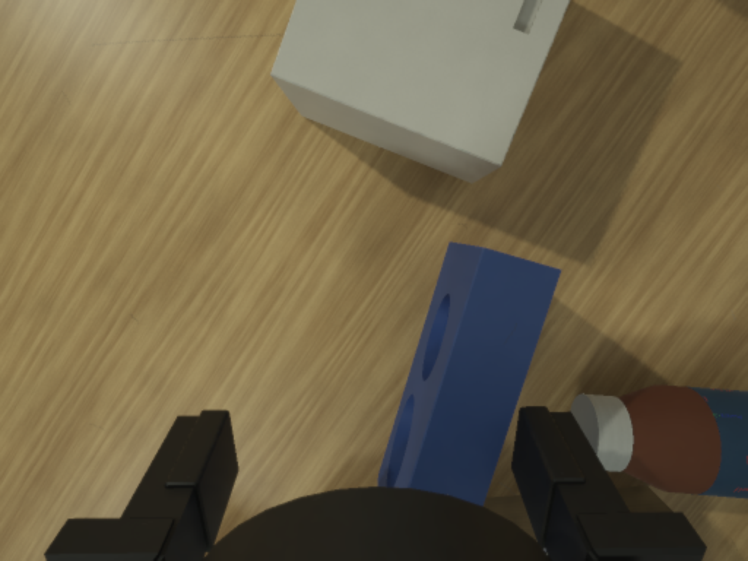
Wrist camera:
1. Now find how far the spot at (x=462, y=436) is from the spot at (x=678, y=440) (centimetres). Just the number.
9.7
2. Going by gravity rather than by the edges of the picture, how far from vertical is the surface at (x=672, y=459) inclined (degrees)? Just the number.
68
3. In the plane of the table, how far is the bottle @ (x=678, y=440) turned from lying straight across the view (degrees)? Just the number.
4
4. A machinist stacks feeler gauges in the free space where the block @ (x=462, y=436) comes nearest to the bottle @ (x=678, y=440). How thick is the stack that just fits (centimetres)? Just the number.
4.7
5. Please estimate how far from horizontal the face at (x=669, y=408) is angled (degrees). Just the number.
59
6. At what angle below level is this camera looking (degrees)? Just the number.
84
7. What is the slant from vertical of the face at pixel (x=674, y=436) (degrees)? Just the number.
58
